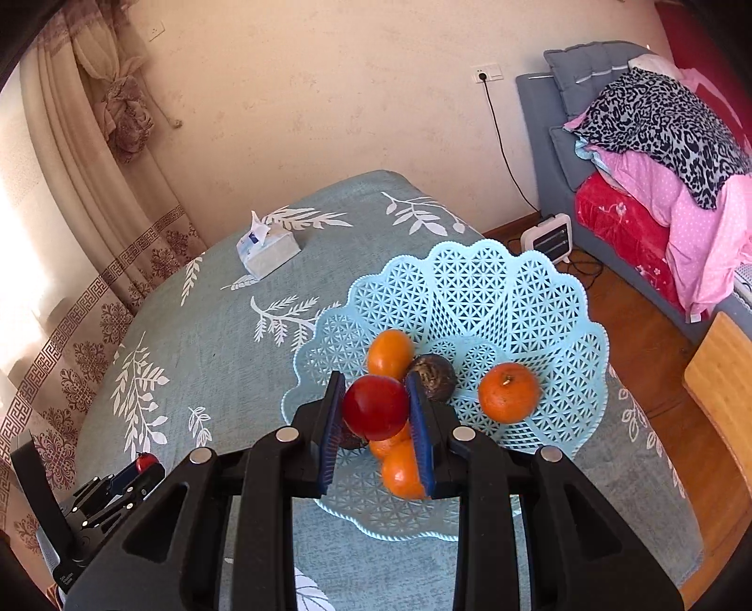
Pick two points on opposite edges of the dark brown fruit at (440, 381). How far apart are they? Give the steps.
Actual size ≈ 3.7 cm
Endpoints: (419, 355), (452, 396)
Size in the image = √((452 - 419)² + (396 - 355)²) = 53 px
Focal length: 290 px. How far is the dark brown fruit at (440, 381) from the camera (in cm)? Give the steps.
Depth = focal length · actual size / size in the image = 290 · 3.7 / 53 = 20.2 cm
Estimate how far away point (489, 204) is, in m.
1.355
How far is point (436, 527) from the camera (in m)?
0.106
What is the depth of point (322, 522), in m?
0.158
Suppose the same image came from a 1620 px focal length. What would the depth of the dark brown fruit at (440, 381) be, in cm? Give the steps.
Depth = focal length · actual size / size in the image = 1620 · 3.7 / 53 = 113.1 cm
